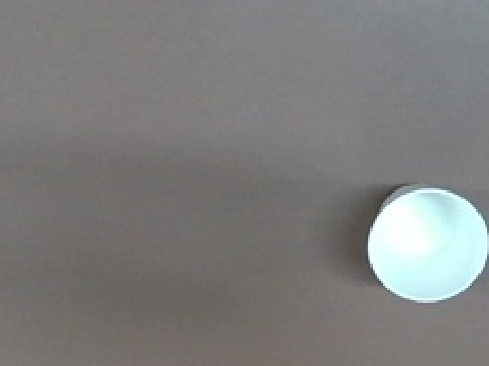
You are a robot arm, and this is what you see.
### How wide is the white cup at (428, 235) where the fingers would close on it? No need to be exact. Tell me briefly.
It measures about 8 centimetres.

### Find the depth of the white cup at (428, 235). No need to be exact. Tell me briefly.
Approximately 60 centimetres.

